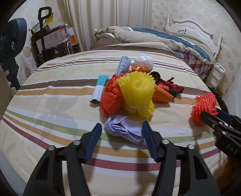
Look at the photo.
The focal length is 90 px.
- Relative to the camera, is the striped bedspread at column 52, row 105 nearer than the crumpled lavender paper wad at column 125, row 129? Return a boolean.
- False
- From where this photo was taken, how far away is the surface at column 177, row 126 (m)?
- It's about 0.139 m away.
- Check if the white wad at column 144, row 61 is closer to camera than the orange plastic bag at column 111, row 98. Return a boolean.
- False
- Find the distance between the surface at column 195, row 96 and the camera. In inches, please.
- Depth: 7.5 in.
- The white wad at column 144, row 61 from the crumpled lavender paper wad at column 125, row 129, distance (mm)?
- Roughly 156 mm in a straight line.
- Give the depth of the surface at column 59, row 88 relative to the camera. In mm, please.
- Estimated at 207 mm.
